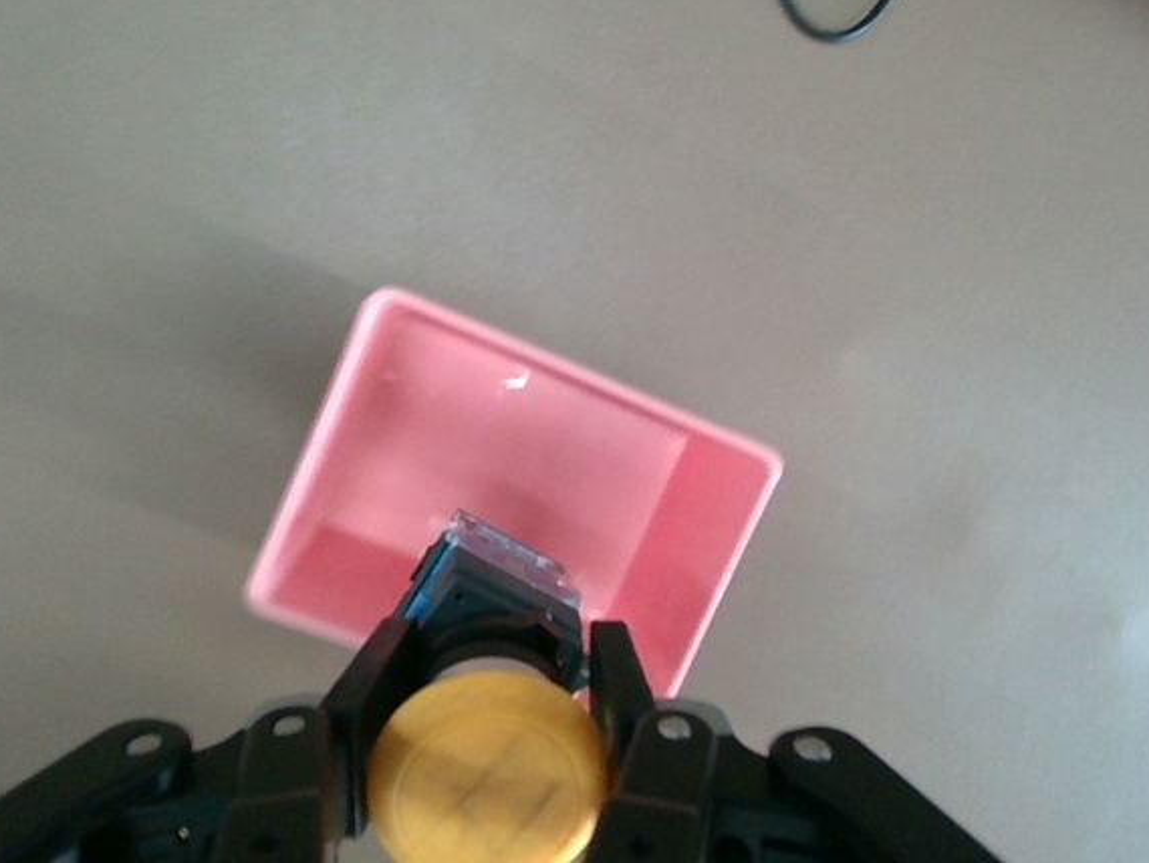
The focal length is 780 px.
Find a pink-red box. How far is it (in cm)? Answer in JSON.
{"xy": [515, 442], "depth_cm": 31.3}
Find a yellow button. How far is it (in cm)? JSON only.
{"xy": [488, 765], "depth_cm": 12.1}
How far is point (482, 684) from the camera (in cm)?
12.4
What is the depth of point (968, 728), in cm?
36.5
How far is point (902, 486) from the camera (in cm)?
34.1
